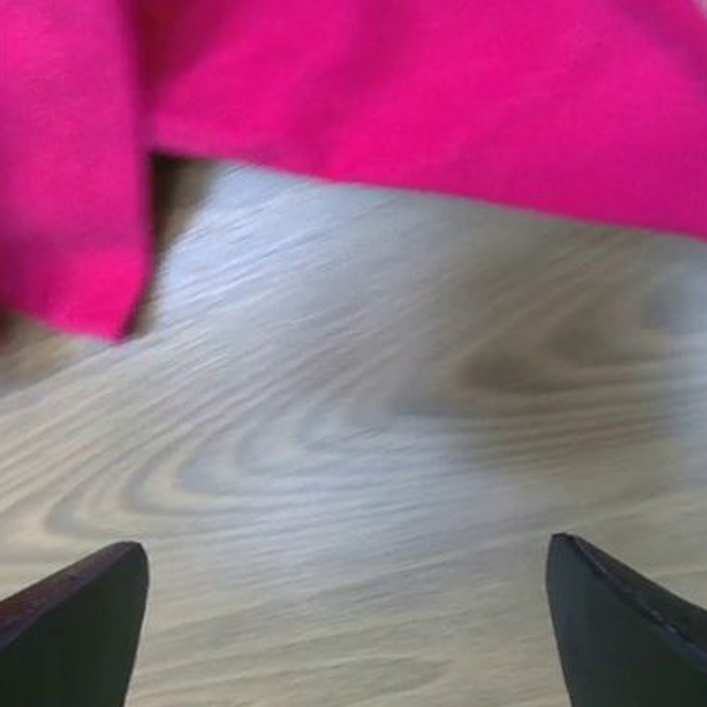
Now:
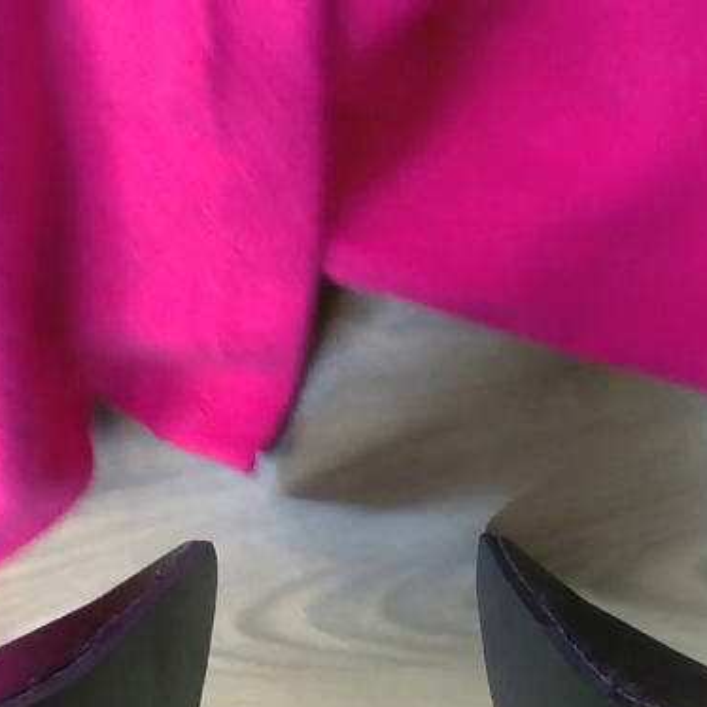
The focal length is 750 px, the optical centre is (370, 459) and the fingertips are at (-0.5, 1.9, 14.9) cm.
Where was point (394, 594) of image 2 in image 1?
[243, 444]
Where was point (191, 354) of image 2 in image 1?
[63, 233]
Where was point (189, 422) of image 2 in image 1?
[66, 306]
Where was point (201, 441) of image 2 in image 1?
[76, 321]
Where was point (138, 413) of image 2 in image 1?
[25, 305]
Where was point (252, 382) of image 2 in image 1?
[113, 258]
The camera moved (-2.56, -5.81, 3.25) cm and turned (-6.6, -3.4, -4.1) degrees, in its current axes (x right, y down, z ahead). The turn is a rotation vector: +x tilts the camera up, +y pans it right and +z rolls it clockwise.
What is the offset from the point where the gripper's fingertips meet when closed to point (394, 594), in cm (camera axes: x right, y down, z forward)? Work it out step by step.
Match in image 1: (243, 444)
Lens distortion: small
Corrected for the turn = (243, 444) rotated by (6.6, 3.4, 4.1) degrees = (292, 350)
Disparity in y = 350 − 594 = -244 px
Pixels from centre = 350 − 459 = -109 px
Depth = (focal length × move down − pixels from centre × move ahead) / disparity = (750 × (-5.81) − (-109) × 3.25) / (-244) = (-4357.5 − (-354.25)) / (-244) = -4003.25 / (-244) = 16.4 cm
Right of the camera = (x − centre x) × depth / focal length = (394 − 370) × 16.4 / 750 = 0.5 cm
Down from the camera = (y − centre y) × depth / focal length = (594 − 459) × 16.4 / 750 = 3.0 cm
Offset = (right, down, depth) − fingertips = (0.5, 3.0, 16.4) − (-0.5, 1.9, 14.9) = (1.0, 1.1, 1.5) cm
Would the fingertips close on that exact spot? no
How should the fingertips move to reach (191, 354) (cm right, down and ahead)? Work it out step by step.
Match in image 1: (63, 233)
Lens distortion: small
Corrected for the turn = (63, 233) rotated by (6.6, 3.4, 4.1) degrees = (122, 121)
Disparity in y = 121 − 354 = -233 px
Pixels from centre = 121 − 459 = -338 px
Depth = (focal length × move down − pixels from centre × move ahead) / disparity = (750 × (-5.81) − (-338) × 3.25) / (-233) = (-4357.5 − (-1098.5)) / (-233) = -3259 / (-233) = 14.0 cm
Right of the camera = (x − centre x) × depth / focal length = (191 − 370) × 14.0 / 750 = -3.3 cm
Down from the camera = (y − centre y) × depth / focal length = (354 − 459) × 14.0 / 750 = -2.0 cm
Offset = (right, down, depth) − fingertips = (-3.3, -2.0, 14.0) − (-0.5, 1.9, 14.9) = (-2.8, -3.9, -0.9) cm
Would the fingertips close on that exact spot? no
